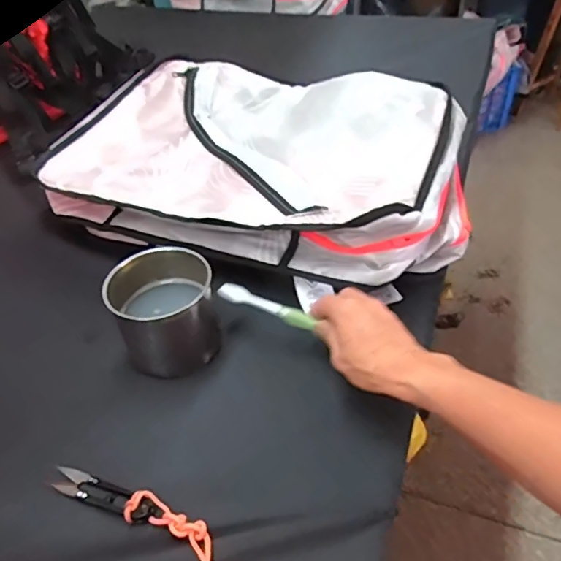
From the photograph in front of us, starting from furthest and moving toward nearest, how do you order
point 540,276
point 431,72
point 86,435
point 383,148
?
point 540,276, point 431,72, point 383,148, point 86,435

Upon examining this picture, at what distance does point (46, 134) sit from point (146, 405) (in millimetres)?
570

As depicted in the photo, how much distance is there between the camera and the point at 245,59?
1.421m

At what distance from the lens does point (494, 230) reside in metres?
1.760

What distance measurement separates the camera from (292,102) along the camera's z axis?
75.3 centimetres

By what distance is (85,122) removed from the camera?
2.480ft

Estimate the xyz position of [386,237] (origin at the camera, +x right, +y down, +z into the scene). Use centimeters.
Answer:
(10.8, -4.4, 52.5)

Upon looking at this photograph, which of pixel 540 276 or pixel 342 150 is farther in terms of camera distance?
pixel 540 276

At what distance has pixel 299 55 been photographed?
4.637 feet

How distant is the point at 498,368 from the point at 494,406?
3.756 ft

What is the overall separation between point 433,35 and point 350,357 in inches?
43.88

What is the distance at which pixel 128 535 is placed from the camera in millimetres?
400

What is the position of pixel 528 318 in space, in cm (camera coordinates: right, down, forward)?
(74.2, 11.3, 153.4)

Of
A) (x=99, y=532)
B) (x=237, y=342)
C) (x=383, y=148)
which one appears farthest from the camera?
(x=383, y=148)

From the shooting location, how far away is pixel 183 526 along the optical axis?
0.396m

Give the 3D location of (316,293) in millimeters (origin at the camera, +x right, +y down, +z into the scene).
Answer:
(41, 14, 579)

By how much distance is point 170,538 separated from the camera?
1.302ft

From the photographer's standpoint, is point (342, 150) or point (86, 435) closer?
point (86, 435)

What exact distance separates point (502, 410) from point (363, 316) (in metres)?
0.131

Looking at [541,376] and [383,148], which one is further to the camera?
[541,376]

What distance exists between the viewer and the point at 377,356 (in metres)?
0.421

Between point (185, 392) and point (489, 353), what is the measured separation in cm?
114.4

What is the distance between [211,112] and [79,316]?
1.192 feet
